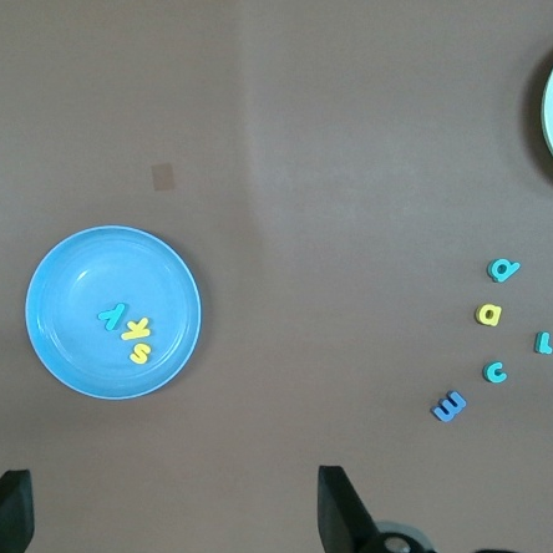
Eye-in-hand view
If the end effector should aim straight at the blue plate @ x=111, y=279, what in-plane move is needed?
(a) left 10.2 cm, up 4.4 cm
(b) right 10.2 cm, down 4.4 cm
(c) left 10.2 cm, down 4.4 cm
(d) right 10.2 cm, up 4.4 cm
(a)
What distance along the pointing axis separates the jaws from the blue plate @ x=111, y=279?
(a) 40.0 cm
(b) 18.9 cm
(a)
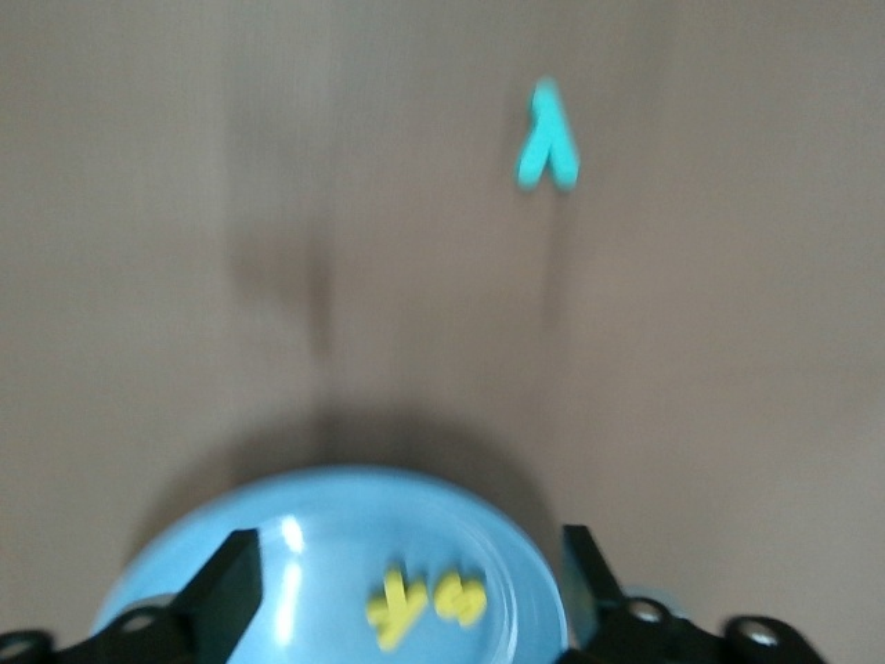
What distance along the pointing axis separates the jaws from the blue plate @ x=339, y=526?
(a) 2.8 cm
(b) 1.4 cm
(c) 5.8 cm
(c)
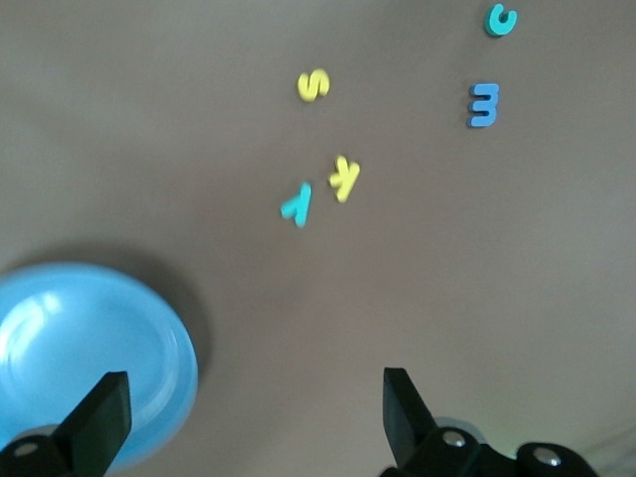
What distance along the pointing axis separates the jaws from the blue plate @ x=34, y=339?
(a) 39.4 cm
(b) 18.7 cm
(b)
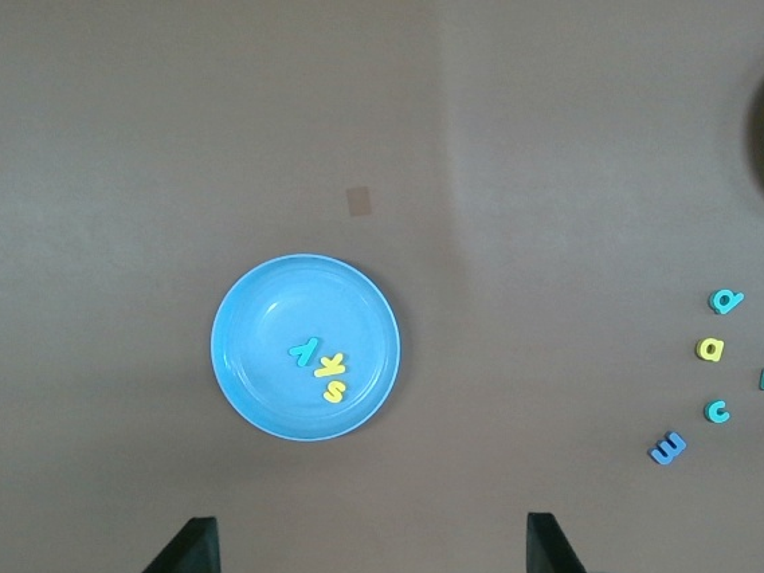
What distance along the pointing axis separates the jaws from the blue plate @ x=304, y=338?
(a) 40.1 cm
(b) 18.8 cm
(a)
